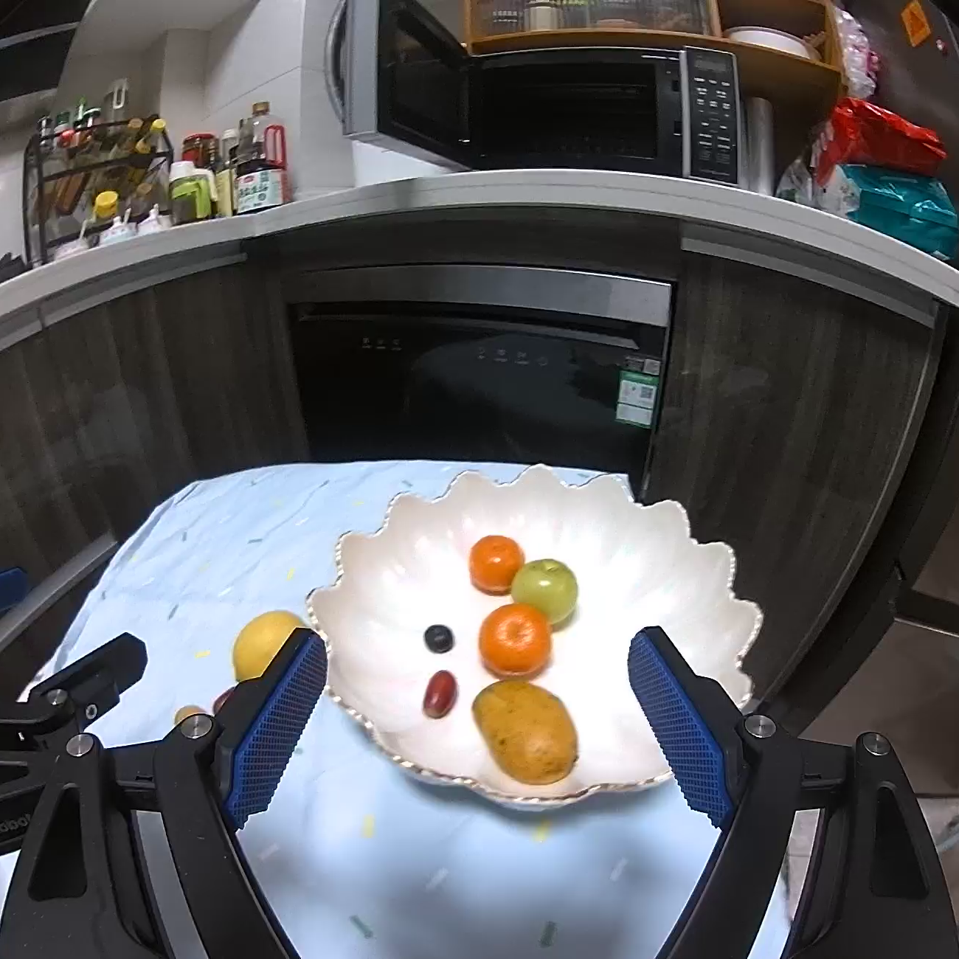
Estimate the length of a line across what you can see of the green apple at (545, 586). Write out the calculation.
True size ≈ 4.8 cm
Opposite edges: (520, 568), (575, 609)
Size in the image = √((575 − 520)² + (609 − 568)²) = 69 px
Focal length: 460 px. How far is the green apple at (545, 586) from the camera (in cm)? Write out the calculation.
Distance = focal length × true size / size in the image = 460 × 4.8 / 69 = 32.0 cm
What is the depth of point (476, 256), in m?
0.488
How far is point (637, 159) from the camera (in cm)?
49.9
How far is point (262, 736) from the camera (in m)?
0.074
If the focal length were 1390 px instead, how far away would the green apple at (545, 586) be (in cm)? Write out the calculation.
Distance = focal length × true size / size in the image = 1390 × 4.8 / 69 = 96.7 cm
